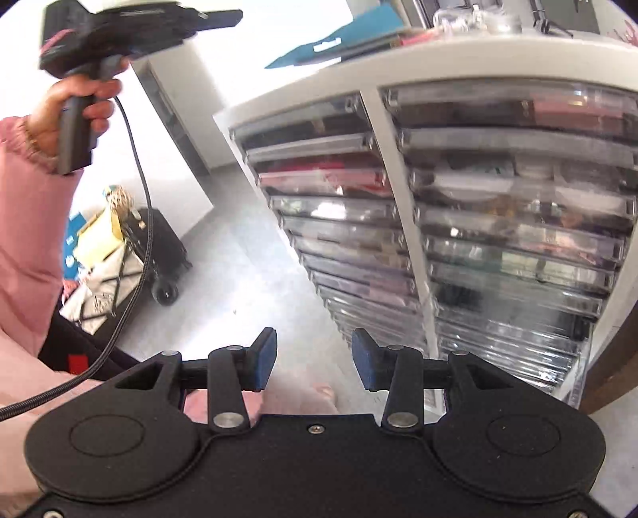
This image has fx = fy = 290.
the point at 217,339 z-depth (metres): 1.338
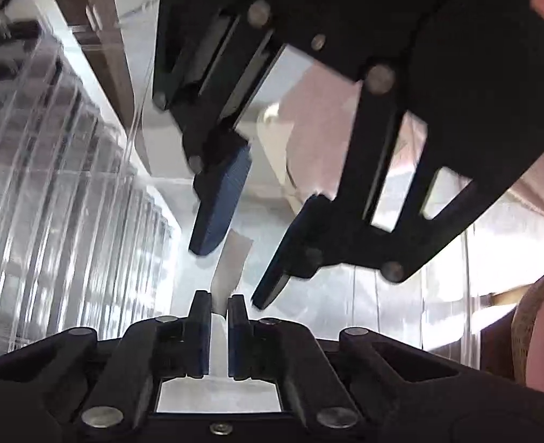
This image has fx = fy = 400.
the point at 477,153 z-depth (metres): 0.102
